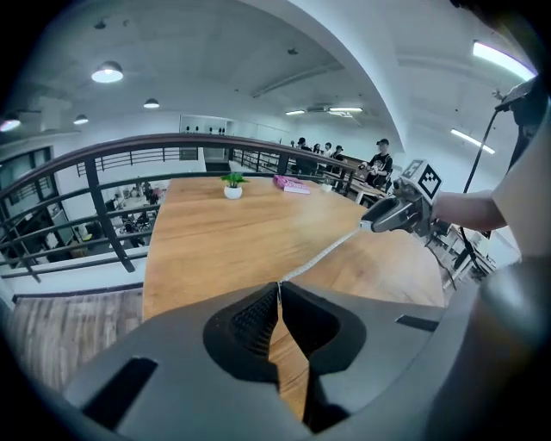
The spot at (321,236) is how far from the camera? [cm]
About 36 cm from the camera.

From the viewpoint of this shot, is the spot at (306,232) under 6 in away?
No

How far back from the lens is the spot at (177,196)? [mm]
Approximately 391 mm.

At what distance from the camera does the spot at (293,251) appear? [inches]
I'd say 11 in.

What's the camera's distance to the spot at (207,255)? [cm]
The depth is 22 cm.

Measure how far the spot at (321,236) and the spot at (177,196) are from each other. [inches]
Somewhere around 19 in.

